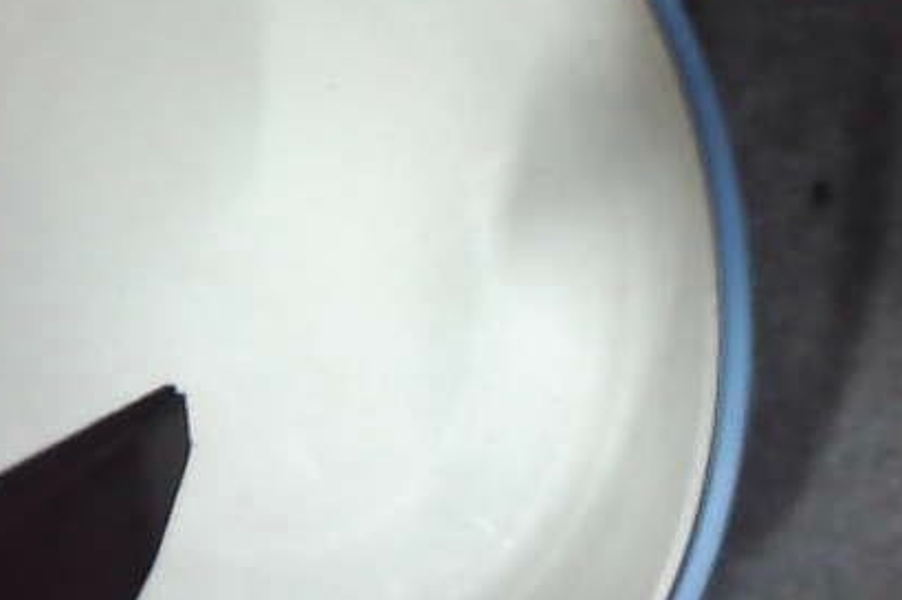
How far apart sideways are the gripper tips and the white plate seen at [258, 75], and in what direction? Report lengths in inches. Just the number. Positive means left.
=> 2.2
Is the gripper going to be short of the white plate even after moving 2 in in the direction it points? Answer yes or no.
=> yes
